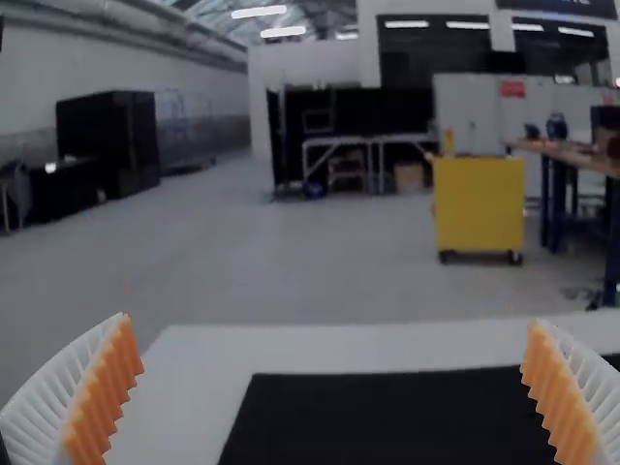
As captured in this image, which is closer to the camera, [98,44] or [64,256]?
[64,256]

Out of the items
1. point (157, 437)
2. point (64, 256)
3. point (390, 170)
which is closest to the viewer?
point (157, 437)

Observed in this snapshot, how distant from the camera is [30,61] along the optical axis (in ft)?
18.206

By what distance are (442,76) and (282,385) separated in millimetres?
6703

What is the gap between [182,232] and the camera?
18.245ft

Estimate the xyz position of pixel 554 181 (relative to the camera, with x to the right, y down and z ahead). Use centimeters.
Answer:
(202.1, -55.6, 451.0)

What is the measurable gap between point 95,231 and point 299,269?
3.011m

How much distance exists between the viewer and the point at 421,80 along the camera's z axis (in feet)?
23.899

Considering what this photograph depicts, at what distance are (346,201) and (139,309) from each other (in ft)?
13.160

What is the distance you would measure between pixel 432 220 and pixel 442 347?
4847 mm

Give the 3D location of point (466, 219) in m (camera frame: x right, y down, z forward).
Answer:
(1.028, -0.178, 4.062)

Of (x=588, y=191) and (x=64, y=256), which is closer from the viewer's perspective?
(x=64, y=256)

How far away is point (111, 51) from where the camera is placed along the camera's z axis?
6901 millimetres

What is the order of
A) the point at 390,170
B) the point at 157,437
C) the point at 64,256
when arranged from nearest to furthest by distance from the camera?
the point at 157,437 < the point at 64,256 < the point at 390,170

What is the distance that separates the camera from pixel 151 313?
3327 mm

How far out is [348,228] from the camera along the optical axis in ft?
18.064

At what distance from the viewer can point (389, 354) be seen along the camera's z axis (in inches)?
38.92

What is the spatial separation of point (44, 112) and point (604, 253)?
6.817 metres

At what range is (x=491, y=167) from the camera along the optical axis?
390.9 cm

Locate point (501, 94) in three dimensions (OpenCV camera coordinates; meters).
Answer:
(2.229, -1.971, 6.590)

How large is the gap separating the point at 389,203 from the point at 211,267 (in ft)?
9.939

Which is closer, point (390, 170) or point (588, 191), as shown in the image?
point (588, 191)

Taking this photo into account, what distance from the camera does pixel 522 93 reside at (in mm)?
6488
